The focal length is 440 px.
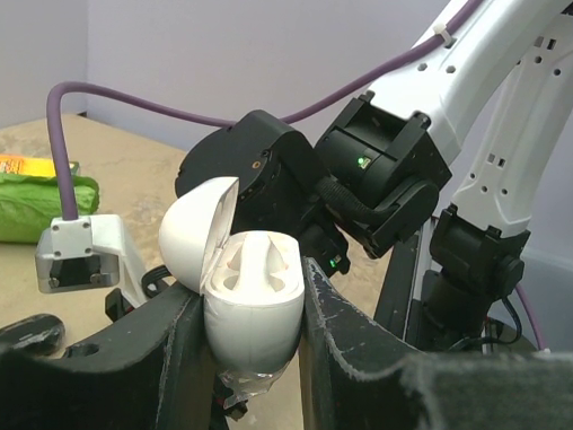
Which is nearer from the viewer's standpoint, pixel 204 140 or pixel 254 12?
pixel 204 140

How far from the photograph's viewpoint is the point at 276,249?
0.388 ft

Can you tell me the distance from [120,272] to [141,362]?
18.5 centimetres

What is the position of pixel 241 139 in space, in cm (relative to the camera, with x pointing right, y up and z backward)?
(-2.3, 3.9, -22.6)

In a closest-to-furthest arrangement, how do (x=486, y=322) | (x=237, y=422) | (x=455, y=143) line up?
(x=455, y=143)
(x=237, y=422)
(x=486, y=322)

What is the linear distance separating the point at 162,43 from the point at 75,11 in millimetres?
184

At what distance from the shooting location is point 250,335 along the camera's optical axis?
9.7 centimetres

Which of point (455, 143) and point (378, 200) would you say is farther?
point (455, 143)

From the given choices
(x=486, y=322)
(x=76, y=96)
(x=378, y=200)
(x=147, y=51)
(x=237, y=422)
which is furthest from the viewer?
(x=76, y=96)

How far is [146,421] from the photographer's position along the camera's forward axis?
6.1 cm

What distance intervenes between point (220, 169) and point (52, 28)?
76.7cm

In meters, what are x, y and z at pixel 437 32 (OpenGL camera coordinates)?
(0.098, 0.119, -0.282)

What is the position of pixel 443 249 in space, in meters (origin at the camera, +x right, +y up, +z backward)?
(0.165, -0.036, -0.464)

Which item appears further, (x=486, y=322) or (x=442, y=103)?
(x=486, y=322)

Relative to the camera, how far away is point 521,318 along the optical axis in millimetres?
562

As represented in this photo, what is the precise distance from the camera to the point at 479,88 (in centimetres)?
28.1

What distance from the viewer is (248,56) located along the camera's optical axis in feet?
2.540

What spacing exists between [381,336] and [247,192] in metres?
0.136

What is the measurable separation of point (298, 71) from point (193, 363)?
719mm

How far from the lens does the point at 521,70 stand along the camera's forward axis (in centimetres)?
37.1

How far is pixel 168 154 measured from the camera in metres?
0.808

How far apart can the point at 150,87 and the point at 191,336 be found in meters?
0.867

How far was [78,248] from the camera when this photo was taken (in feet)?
0.720
